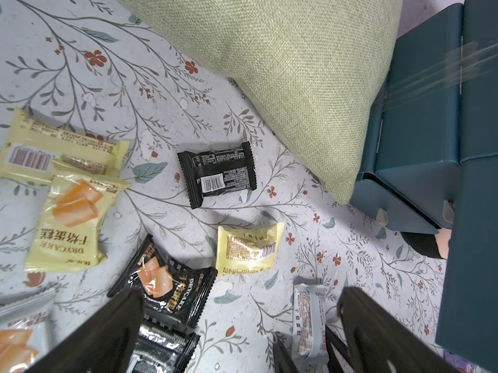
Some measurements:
The gap from the gripper tips to the cushion @ x=288, y=65 is around 0.157 meters.
The black packet @ x=218, y=174 is located 0.145 meters from the end effector's fingertips.
